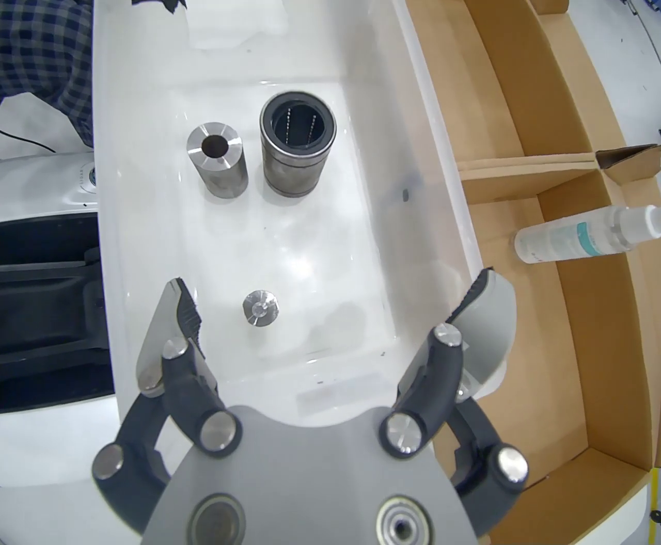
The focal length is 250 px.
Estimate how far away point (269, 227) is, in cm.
22.3
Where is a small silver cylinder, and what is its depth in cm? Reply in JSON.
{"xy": [214, 146], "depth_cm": 17.8}
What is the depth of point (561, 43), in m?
0.231
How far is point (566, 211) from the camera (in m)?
0.252
